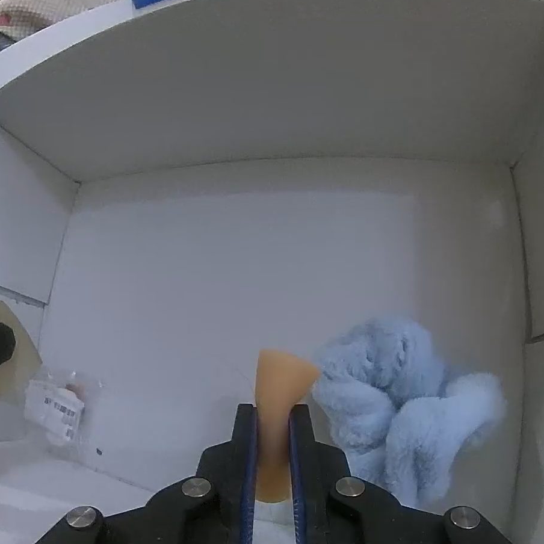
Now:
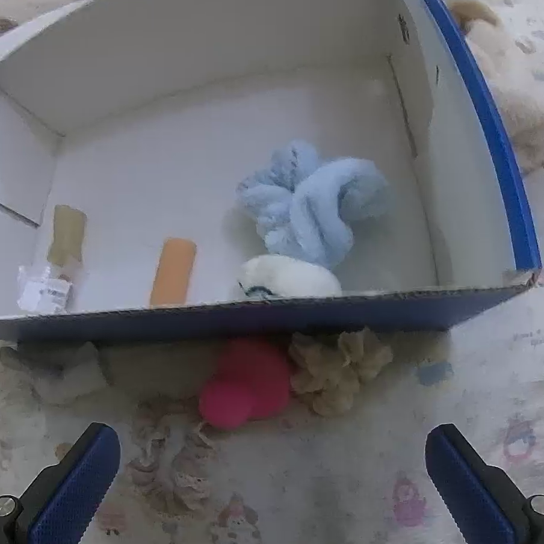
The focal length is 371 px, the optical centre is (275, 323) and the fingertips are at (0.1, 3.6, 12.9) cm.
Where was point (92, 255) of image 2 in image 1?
[110, 369]
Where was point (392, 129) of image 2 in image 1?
[507, 288]
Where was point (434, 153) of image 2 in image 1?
out of view
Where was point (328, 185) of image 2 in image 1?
[449, 441]
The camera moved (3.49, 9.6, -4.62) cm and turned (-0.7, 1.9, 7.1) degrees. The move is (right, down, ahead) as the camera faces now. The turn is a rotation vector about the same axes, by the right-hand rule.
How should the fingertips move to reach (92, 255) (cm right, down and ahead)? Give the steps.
Match in image 1: (110, 369)
Lens distortion: too large to triangulate
Depth by eye: about 26.2 cm
Right of the camera: about -14.3 cm
Down from the camera: about -5.3 cm
Offset = (right, down, depth) - fingertips = (-14.3, -5.3, 26.2) - (0.1, 3.6, 12.9) = (-14.4, -8.9, 13.3) cm
Between the fingers? no
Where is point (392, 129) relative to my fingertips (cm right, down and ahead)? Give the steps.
Match in image 1: (507, 288)
Lens distortion: too large to triangulate
Depth by eye: about 21.7 cm
Right of the camera: about 7.9 cm
Down from the camera: about -13.1 cm
Offset = (right, down, depth) - fingertips = (7.9, -13.1, 21.7) - (0.1, 3.6, 12.9) = (7.8, -16.7, 8.8) cm
Between the fingers? no
